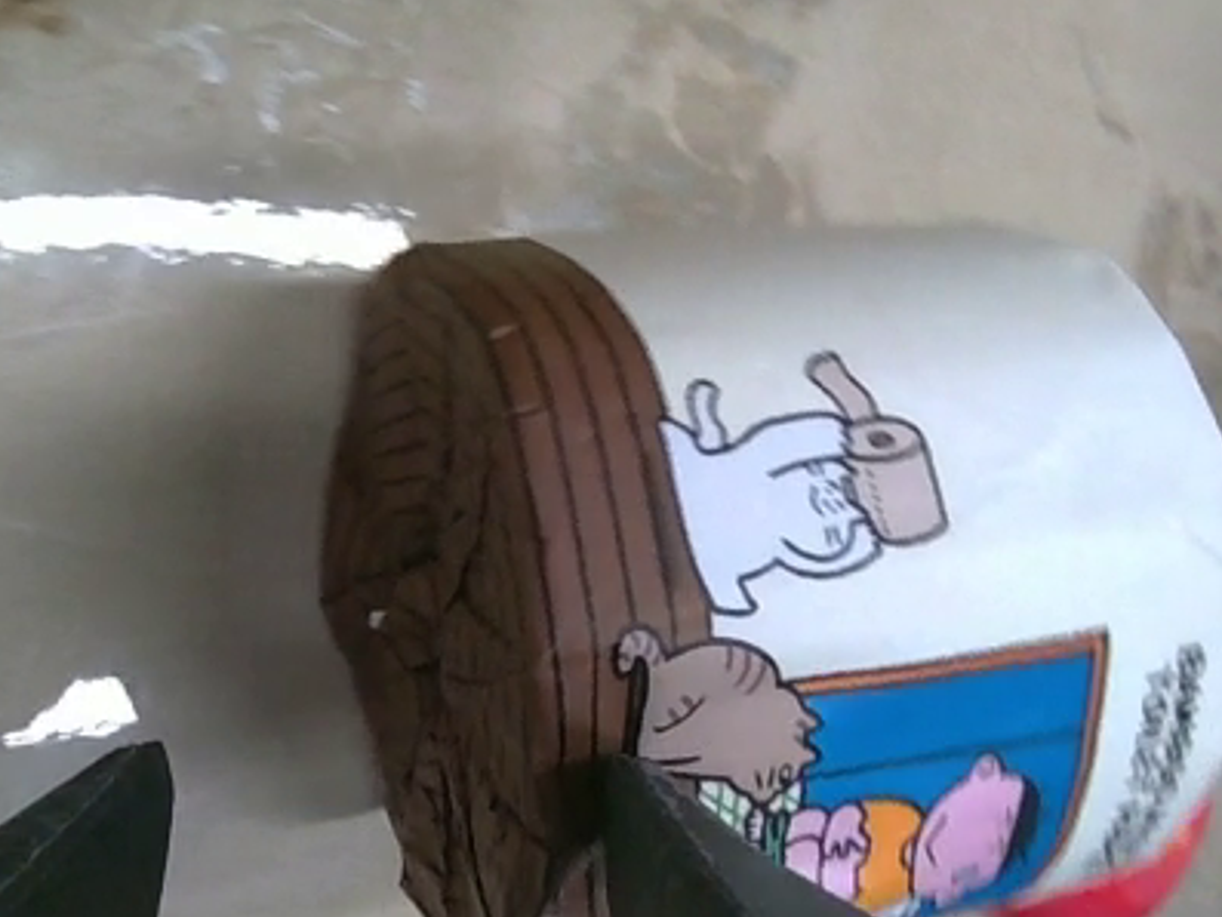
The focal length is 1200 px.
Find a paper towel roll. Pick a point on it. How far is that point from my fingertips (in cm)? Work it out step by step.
Where the fingertips would meet: pixel (381, 780), depth ≈ 14.8 cm
Paper towel roll: pixel (841, 527), depth ≈ 14.7 cm
Forward = object depth - fingertip depth = 14.7 - 14.8 = -0.1 cm
Right of the fingertips ≈ 5.6 cm
Down from the fingertips ≈ -3.1 cm
Distance = √(forward² + right² + down²) = √((-0.1)² + 5.6² + (-3.1)²) = 6.4 cm
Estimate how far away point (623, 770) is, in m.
0.134
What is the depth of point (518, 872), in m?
0.151
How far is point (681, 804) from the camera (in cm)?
12.0
